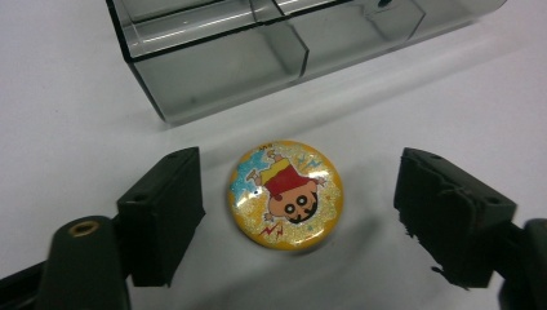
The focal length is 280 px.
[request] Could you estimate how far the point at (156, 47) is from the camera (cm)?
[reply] 13.6 centimetres
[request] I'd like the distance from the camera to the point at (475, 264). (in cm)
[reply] 6.4 centimetres
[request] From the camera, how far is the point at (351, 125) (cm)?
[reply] 12.9 centimetres
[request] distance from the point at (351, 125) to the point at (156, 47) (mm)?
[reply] 101 millimetres
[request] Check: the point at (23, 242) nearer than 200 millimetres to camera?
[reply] Yes
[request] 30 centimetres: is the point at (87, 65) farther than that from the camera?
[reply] No
